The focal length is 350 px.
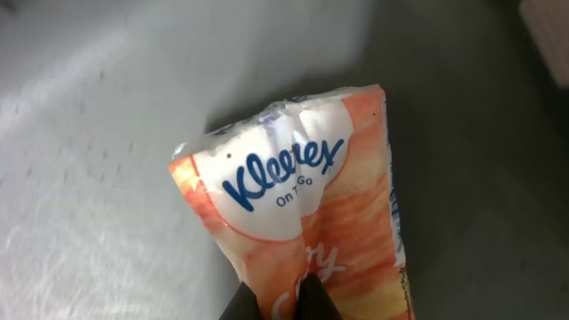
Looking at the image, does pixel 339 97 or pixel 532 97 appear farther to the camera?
pixel 532 97

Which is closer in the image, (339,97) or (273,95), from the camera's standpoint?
(339,97)

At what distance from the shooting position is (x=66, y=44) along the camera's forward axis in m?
0.09

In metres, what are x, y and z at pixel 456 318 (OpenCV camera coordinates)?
(0.057, 0.052, 0.116)

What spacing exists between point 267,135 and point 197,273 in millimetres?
58

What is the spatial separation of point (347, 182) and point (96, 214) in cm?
7.4

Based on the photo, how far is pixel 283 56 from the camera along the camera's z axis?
102 mm

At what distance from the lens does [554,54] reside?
3.63 inches

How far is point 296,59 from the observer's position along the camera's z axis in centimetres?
10.2

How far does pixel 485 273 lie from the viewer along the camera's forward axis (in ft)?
0.38

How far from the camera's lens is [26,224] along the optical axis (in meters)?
0.10

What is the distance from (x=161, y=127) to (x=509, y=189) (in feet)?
0.36

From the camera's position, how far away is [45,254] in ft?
0.33

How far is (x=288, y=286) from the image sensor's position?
2.96 inches

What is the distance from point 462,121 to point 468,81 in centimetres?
1.2

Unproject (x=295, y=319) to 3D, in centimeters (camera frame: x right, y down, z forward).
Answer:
(0.2, 3.5, 7.7)

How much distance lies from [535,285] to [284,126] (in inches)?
4.17

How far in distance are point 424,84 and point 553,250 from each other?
0.230 ft

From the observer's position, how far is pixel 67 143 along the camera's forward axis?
0.325 feet

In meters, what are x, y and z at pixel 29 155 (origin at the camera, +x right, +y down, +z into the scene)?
(-0.073, -0.001, 0.098)

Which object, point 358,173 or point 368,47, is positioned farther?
point 368,47
